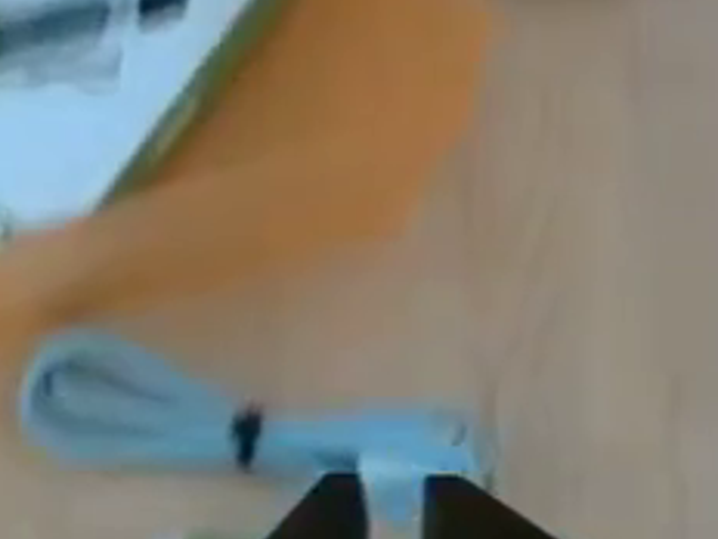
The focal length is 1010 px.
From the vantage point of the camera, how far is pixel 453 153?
263 mm

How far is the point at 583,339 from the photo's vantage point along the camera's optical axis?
24.7cm

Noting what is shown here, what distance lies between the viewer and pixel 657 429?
0.786 ft

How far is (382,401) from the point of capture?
24.2 cm

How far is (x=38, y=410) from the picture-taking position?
0.237m

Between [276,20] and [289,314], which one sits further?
[276,20]

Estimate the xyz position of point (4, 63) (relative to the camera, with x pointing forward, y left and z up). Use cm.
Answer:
(25.5, 9.2, 5.3)

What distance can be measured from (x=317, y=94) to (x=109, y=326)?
82 mm

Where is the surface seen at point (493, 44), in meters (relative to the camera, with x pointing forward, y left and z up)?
(0.273, -0.035, 0.059)

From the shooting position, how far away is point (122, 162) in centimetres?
24.6

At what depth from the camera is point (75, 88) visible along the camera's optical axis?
0.829ft

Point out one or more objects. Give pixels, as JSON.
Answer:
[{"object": "cable", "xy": [199, 422]}]

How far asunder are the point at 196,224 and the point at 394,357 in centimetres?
6.2

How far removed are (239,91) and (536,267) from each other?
0.091m

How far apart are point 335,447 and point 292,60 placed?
10.8 centimetres

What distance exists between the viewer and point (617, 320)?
0.814 ft

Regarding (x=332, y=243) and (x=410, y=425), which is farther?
(x=332, y=243)
